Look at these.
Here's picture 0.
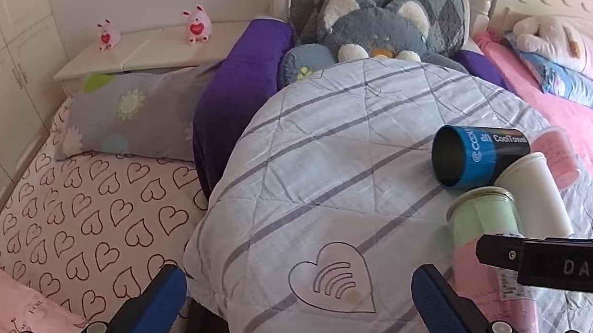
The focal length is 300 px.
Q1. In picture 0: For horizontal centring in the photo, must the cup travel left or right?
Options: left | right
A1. left

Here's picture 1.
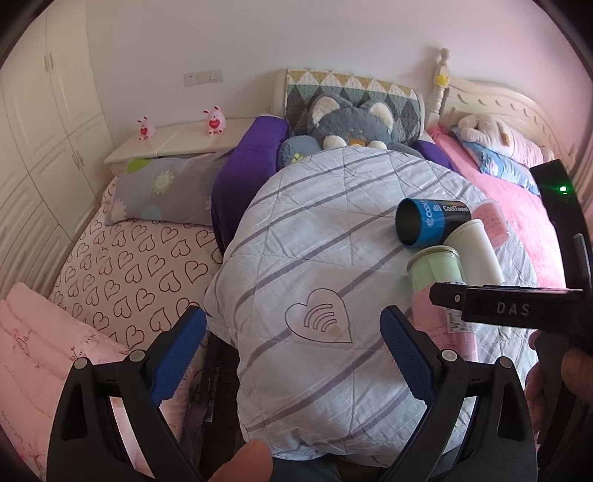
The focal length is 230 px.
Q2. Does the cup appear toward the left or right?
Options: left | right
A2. right

